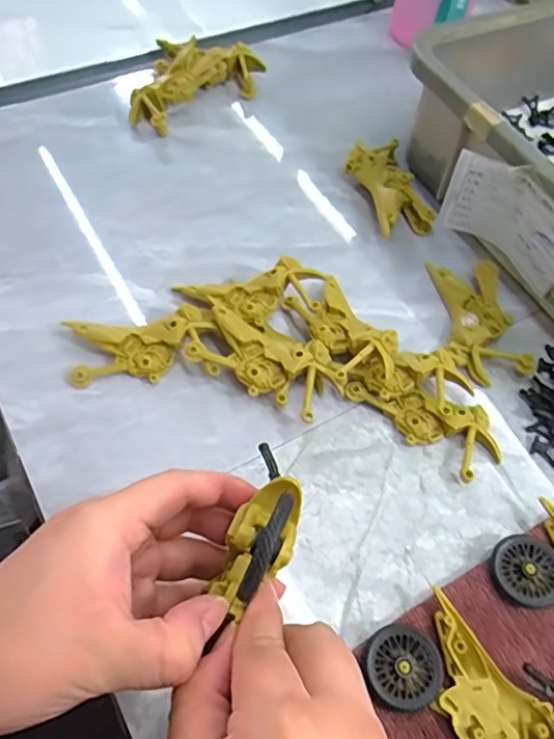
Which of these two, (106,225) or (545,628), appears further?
(106,225)

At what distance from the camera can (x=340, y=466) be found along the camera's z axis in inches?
13.85

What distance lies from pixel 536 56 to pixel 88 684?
57.2 centimetres

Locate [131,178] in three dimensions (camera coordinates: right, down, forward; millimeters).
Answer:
(-120, -158, 481)

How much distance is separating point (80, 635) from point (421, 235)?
0.38 metres

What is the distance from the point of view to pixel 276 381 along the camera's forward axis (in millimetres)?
366

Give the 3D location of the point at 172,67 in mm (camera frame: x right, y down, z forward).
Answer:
(-93, -268, 520)

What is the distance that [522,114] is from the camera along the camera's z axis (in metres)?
0.54

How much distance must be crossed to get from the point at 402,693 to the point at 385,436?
0.14m

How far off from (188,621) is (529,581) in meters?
0.20

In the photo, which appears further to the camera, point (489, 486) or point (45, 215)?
point (45, 215)

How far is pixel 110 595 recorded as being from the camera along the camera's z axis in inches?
7.88

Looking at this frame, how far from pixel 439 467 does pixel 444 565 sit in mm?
58

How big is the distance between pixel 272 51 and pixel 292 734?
23.83 inches

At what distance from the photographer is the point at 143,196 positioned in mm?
466

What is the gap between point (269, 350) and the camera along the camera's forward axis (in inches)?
14.54

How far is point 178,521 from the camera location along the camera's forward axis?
0.25 meters

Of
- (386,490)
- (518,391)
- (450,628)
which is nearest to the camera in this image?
(450,628)

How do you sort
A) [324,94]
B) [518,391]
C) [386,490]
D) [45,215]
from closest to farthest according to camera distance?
[386,490], [518,391], [45,215], [324,94]

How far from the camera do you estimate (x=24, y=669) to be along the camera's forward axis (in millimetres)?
183

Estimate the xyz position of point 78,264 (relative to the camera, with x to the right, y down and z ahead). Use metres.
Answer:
(-0.145, -0.077, 0.426)

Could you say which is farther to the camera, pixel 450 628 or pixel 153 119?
pixel 153 119

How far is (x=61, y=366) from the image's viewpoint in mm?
378
